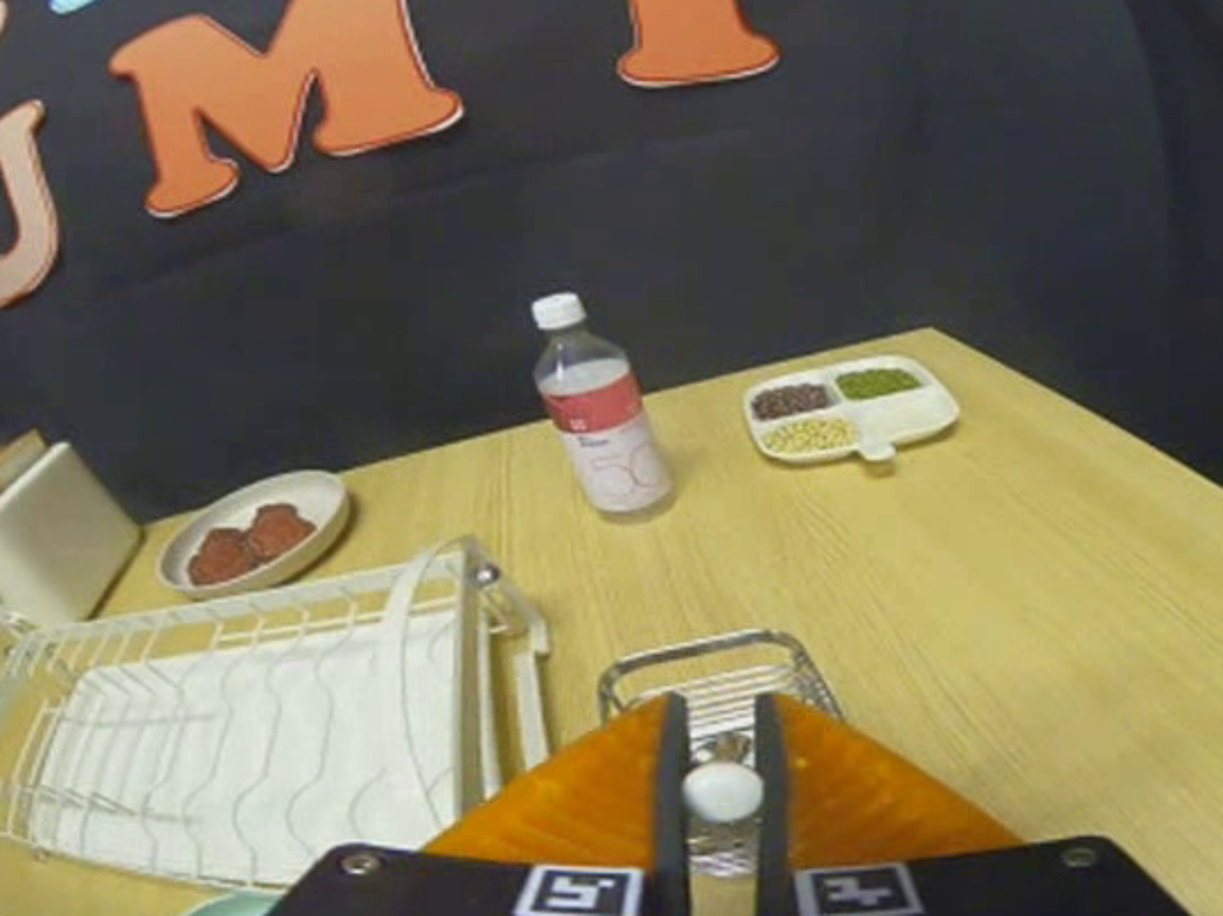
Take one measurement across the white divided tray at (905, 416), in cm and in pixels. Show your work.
True span ≈ 16.5 cm
Opposite edges: (751, 431), (953, 395)
Span in the image = √((953 - 751)² + (431 - 395)²) = 205 px
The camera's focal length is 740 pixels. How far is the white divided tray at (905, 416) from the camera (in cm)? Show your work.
Distance = focal length · true span / span in the image = 740 · 16.5 / 205 = 59.6 cm
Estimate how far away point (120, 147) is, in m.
0.50
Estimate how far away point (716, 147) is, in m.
0.63
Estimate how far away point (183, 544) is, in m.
0.56
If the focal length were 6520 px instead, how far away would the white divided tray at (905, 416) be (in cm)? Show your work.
Distance = focal length · true span / span in the image = 6520 · 16.5 / 205 = 524.8 cm
